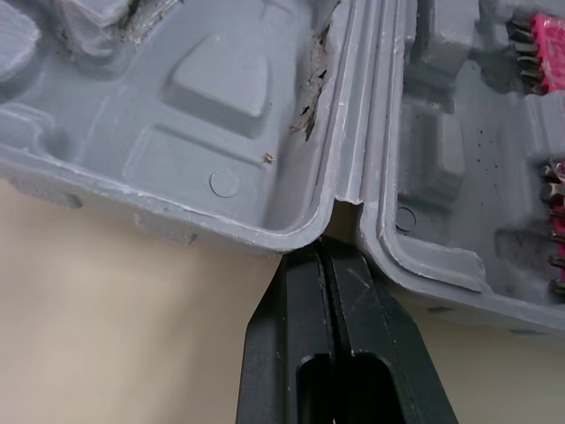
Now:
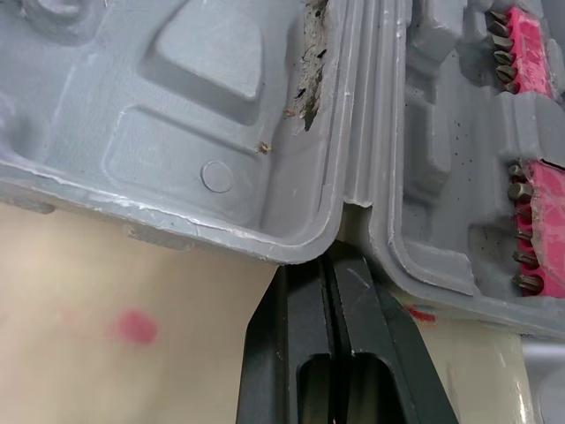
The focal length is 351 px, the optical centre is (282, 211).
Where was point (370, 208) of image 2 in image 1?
moved
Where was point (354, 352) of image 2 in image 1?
on the gripper
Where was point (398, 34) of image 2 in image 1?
moved
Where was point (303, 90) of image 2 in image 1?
moved
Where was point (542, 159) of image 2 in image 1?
out of view
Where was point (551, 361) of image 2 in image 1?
out of view
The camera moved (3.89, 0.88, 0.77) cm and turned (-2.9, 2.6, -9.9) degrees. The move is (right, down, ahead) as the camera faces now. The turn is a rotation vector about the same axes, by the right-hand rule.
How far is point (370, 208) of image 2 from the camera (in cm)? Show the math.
Match in image 1: it moved, so can't triangulate
Estimated depth ~ 7.9 cm
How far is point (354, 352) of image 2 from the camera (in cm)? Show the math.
Match in image 1: it moves with the camera, so can't triangulate
Estimated depth ~ 5.7 cm
